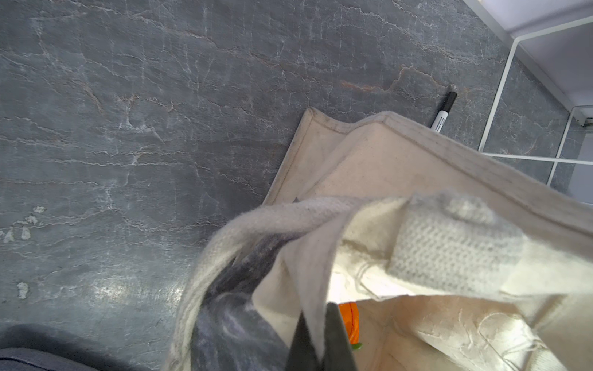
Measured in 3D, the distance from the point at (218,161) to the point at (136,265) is 4.9 in.
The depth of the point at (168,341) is 11.2 in.
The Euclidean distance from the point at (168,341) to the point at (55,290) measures 4.5 in.
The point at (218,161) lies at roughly 10.7 in from the camera.
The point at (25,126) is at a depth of 8.5 in.
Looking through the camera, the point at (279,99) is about 11.1 in away.
